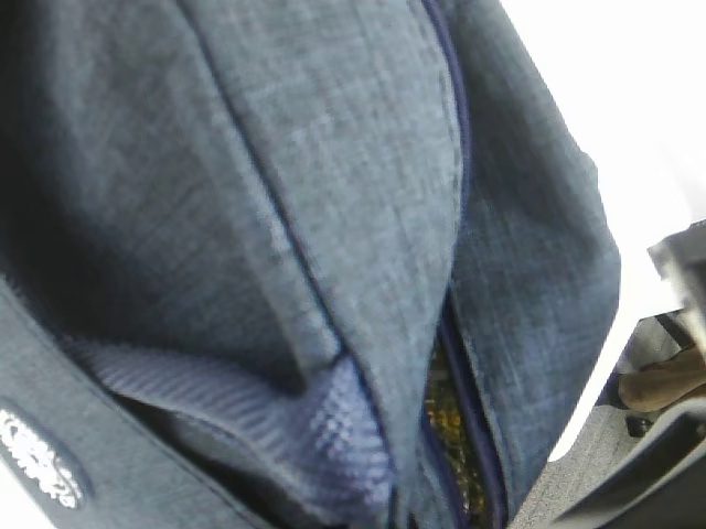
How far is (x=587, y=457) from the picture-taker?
1155 millimetres

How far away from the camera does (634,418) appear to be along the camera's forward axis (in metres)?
1.22

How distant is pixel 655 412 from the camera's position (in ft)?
3.81

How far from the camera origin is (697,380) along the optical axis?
106.1cm

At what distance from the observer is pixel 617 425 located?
4.040ft
